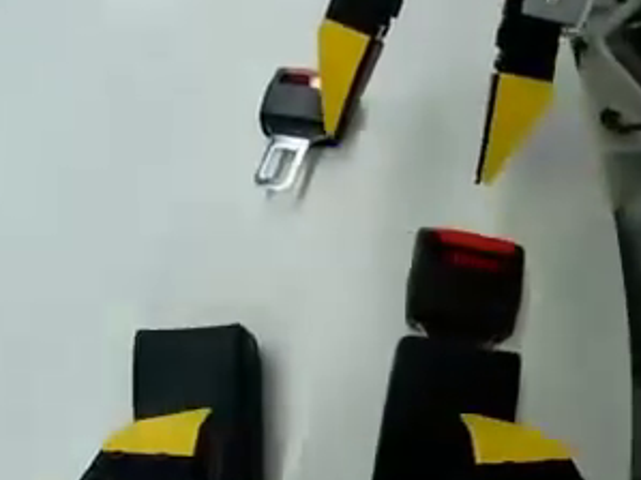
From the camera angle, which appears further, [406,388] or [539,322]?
[539,322]

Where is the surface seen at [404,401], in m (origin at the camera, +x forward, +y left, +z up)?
(0.163, -0.031, -0.062)

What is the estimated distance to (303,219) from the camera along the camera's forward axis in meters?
0.24

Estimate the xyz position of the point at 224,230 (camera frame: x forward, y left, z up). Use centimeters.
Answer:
(23.9, 5.2, 0.5)

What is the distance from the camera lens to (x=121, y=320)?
0.708ft

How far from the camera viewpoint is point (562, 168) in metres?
0.24

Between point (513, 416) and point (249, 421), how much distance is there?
10.4 centimetres

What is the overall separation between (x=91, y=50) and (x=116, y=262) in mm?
230

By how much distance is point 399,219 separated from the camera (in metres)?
0.24

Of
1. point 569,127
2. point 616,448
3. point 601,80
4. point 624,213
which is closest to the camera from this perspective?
point 616,448

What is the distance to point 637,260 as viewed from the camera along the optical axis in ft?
0.70

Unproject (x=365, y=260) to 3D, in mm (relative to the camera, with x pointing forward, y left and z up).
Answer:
(225, -22, -10)

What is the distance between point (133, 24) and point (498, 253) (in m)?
0.36

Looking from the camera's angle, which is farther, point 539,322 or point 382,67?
point 382,67

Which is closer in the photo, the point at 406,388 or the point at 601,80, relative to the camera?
the point at 406,388

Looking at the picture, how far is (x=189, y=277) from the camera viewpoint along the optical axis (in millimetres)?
227

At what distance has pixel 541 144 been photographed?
25.4cm

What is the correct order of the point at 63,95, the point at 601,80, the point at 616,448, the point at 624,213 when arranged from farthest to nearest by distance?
the point at 601,80 → the point at 63,95 → the point at 624,213 → the point at 616,448

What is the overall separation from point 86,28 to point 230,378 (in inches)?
14.69

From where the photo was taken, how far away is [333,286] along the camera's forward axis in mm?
220

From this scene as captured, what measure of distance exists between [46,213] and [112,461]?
22.5cm

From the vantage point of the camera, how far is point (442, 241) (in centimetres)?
19.5

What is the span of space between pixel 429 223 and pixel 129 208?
0.559 feet
